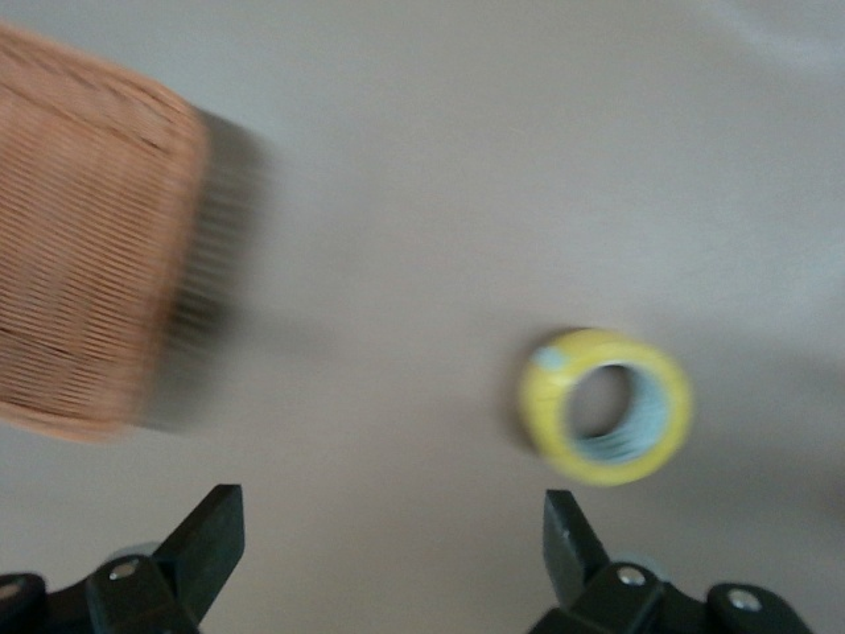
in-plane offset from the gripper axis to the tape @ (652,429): right by 183mm / down by 40mm
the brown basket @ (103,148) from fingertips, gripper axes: left by 226mm / up by 170mm / forward by 221mm
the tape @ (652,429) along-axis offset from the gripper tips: 224mm
